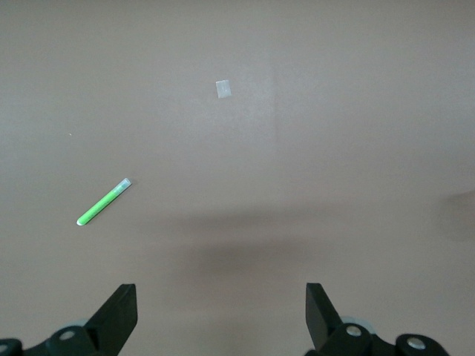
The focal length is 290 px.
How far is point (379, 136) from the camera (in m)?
0.53
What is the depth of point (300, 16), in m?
0.51
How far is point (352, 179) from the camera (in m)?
0.54
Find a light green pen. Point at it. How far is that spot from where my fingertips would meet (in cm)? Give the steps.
Where the fingertips would meet: at (221, 289), depth ≈ 16.4 cm
Light green pen: at (124, 185), depth ≈ 54.9 cm
Forward = object depth - fingertip depth = 54.9 - 16.4 = 38.5 cm
Right of the fingertips ≈ -21.0 cm
Down from the fingertips ≈ -5.5 cm
Total distance = √(forward² + right² + down²) = √(38.5² + (-21.0)² + (-5.5)²) = 44.2 cm
